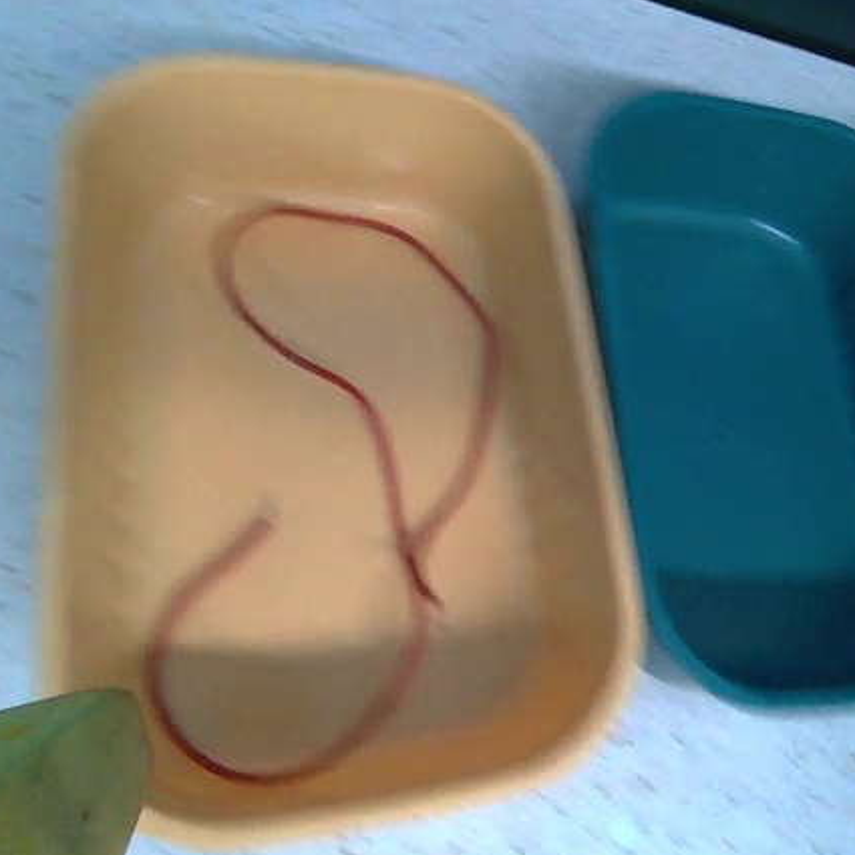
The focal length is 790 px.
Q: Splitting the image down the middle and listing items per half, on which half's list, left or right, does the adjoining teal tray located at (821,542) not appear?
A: left
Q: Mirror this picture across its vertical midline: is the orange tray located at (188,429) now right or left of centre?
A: right
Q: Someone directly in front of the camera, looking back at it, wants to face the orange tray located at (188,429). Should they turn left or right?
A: right
